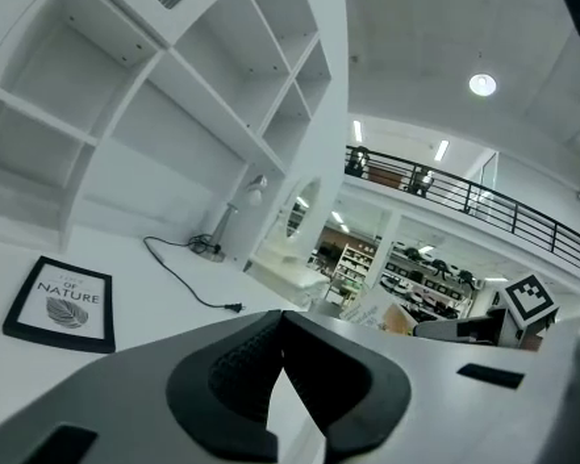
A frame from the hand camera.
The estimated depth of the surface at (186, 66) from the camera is 1.1 feet.
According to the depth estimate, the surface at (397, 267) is 12.9 feet from the camera.
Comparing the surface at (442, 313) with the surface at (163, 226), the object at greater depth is the surface at (442, 313).
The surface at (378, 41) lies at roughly 9.7 feet from the camera.
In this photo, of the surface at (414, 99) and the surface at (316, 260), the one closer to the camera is the surface at (414, 99).
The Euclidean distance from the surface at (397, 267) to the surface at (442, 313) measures 4.6 feet.
